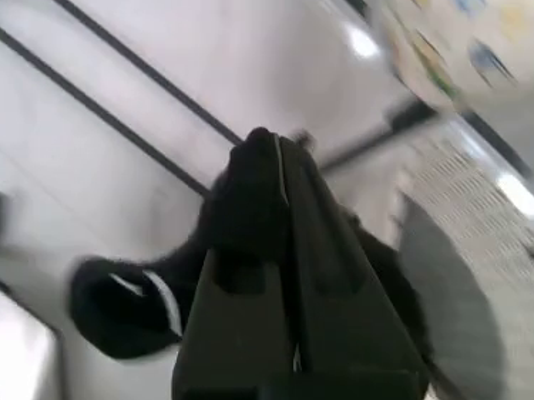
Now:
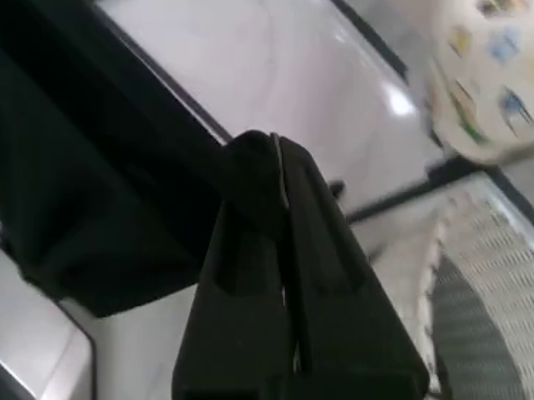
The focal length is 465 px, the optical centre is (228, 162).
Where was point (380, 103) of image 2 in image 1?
[343, 45]
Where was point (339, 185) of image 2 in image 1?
[306, 138]
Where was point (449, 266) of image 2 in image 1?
[416, 211]
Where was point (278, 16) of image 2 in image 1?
out of view
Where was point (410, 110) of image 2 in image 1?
[374, 50]
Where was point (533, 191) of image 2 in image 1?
[501, 122]
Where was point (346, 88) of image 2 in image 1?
[307, 34]
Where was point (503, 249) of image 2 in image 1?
[469, 190]
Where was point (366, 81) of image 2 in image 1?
[326, 24]
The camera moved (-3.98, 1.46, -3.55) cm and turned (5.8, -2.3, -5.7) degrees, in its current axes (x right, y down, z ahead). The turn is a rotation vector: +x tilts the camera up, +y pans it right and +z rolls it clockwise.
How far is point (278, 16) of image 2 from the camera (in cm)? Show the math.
In image 1: out of view, so can't triangulate
Depth by eye ~ 125.0 cm
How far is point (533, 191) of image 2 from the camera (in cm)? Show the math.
In image 1: (501, 122)
Lens distortion: small
Without the rotation = (501, 122) rotated by (-5.8, 2.3, 5.7) degrees = (527, 198)
Parallax in y = 198 - 191 = 7 px, too small to triangulate
Depth by eye ~ 127.6 cm
